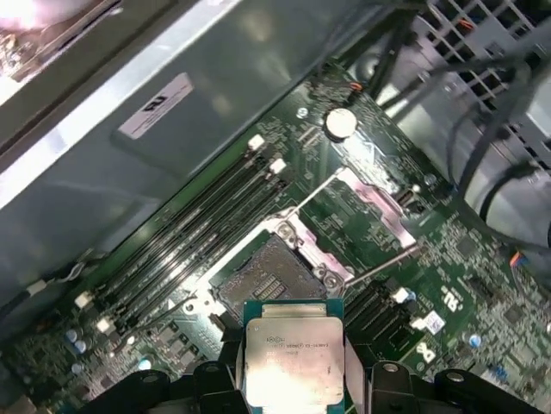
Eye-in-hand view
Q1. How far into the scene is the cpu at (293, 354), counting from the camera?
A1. Depth: 5.8 inches.

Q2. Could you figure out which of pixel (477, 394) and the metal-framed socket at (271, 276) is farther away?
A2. That would be the metal-framed socket at (271, 276).

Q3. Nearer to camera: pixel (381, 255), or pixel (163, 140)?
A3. Pixel (163, 140), by the look of it.

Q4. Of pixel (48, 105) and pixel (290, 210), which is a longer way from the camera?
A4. pixel (290, 210)

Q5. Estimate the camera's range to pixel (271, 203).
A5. Around 9.3 inches.

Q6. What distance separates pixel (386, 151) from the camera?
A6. It's 9.4 inches away.

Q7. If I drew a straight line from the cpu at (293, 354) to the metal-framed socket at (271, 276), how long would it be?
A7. Straight line: 3.3 inches.

